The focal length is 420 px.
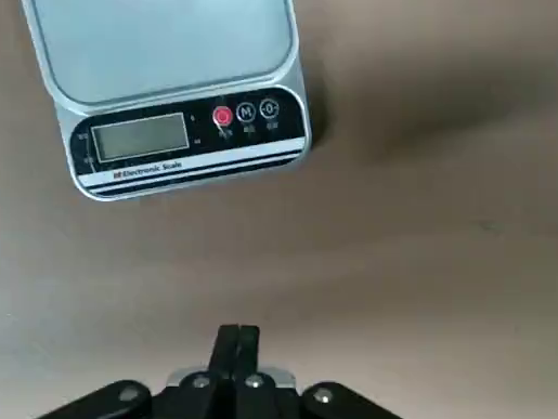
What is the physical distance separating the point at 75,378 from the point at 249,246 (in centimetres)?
15.2

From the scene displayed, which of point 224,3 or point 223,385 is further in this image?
point 224,3

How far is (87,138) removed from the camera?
0.246 meters

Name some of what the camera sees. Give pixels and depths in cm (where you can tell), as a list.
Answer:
- grey display window [140,138]
- red button [221,117]: 25.8 cm

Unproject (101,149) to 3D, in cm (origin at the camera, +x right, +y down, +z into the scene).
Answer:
(-10.7, -3.6, 24.9)

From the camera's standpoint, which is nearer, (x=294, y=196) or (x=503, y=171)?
(x=294, y=196)

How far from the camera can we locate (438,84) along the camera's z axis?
0.298m

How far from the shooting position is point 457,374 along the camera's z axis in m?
0.333

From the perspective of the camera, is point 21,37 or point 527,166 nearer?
point 21,37

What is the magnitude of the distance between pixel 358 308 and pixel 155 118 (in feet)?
0.635

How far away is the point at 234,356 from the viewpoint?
127 mm

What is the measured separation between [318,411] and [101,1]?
229mm

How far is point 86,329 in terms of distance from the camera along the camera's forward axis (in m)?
0.281

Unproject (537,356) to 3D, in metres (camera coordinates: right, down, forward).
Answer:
(0.208, 0.119, 0.342)

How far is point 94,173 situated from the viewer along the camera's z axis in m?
0.250

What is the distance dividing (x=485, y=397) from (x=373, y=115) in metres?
0.244

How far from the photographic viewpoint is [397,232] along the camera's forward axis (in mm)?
308

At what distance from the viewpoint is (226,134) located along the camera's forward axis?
26.0 cm
